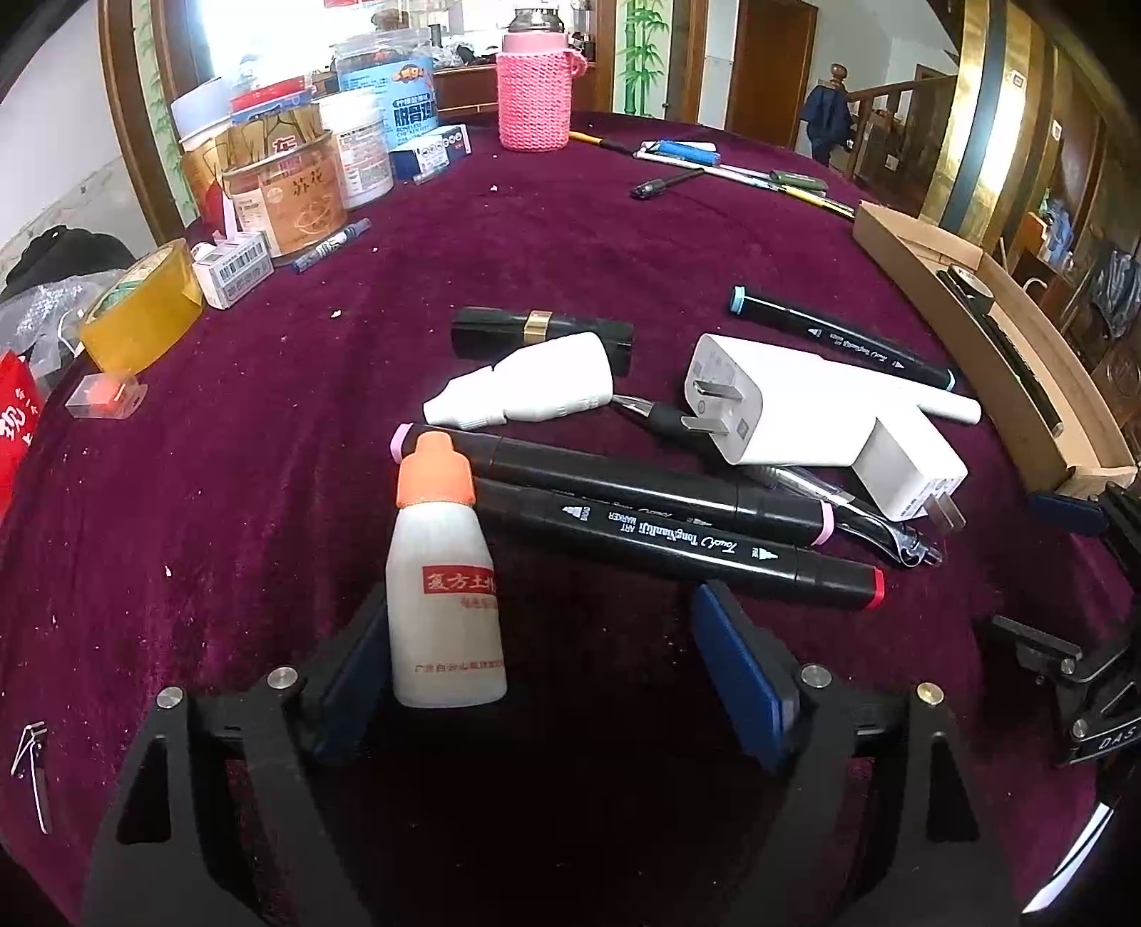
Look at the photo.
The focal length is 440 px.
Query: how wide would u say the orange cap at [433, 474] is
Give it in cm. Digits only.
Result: 1.9
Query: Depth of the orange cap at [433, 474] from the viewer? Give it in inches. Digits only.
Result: 4.3
